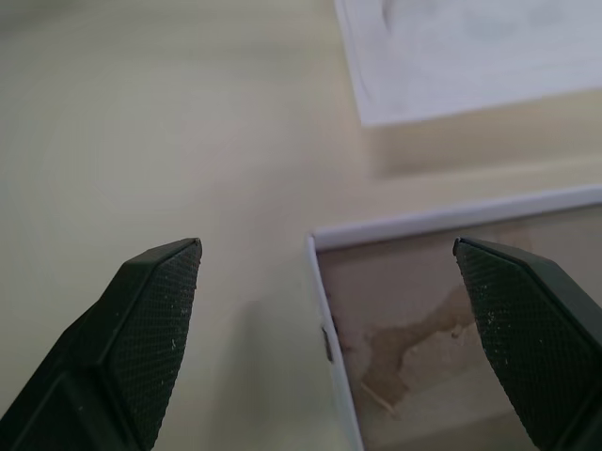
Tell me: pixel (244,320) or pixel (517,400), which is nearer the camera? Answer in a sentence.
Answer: Comparing pixel (244,320) and pixel (517,400), the smaller distance from the camera belongs to pixel (517,400).
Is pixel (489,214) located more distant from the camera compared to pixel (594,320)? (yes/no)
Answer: yes
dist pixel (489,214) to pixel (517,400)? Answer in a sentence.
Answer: The estimated distance from pixel (517,400) to pixel (489,214) is 8.4 cm.
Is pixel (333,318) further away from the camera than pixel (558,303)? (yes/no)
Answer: yes
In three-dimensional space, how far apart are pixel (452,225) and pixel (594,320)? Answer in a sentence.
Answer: Pixel (452,225) and pixel (594,320) sit about 8.1 cm from each other.
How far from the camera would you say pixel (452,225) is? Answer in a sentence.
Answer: The depth of pixel (452,225) is 13.9 cm.
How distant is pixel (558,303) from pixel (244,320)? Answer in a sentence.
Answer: As the crow flies, pixel (244,320) to pixel (558,303) is 9.4 cm.
